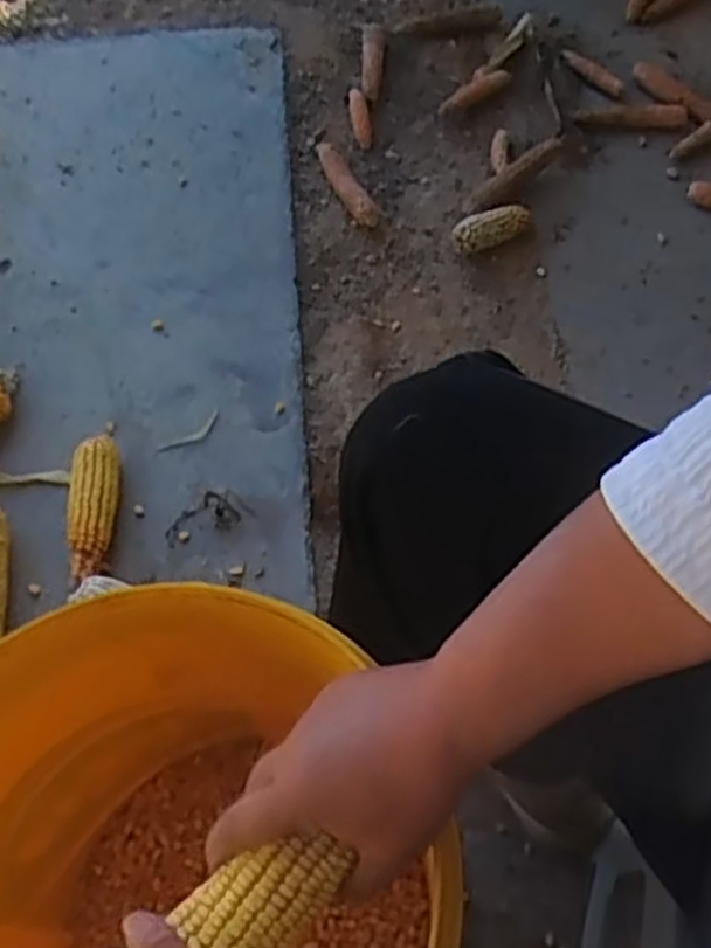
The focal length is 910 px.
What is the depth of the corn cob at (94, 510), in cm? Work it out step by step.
Edges: (98, 435), (86, 579)
Real size ≈ 14.5 cm
Apparent size = √((98 − 86)² + (579 − 435)²) = 144 px
Distance = focal length × real size / apparent size = 910 × 14.5 / 144 = 91.6 cm
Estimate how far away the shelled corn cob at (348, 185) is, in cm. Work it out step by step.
Edges: (316, 145), (375, 228)
Real size ≈ 12.8 cm
Apparent size = √((375 − 316)² + (228 − 145)²) = 102 px
Distance = focal length × real size / apparent size = 910 × 12.8 / 102 = 114.2 cm
